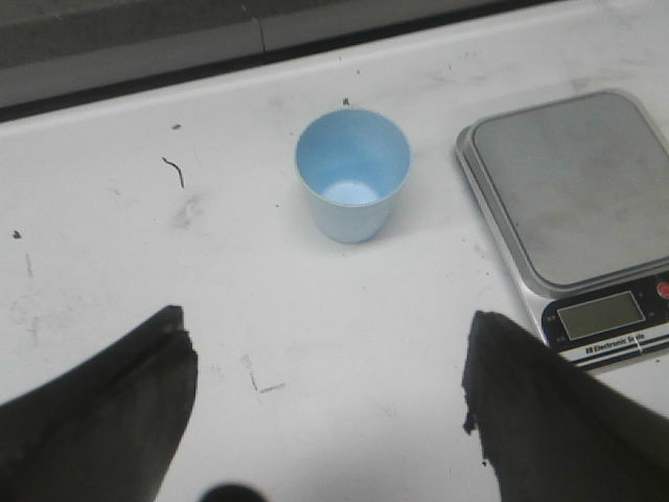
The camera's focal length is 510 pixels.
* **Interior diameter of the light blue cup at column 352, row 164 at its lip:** 72 mm
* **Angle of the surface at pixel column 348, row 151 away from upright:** 8 degrees
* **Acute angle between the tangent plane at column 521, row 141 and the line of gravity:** 87 degrees
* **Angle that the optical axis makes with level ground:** 67 degrees
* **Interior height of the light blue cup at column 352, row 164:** 75 mm
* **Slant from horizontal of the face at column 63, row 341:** 0 degrees
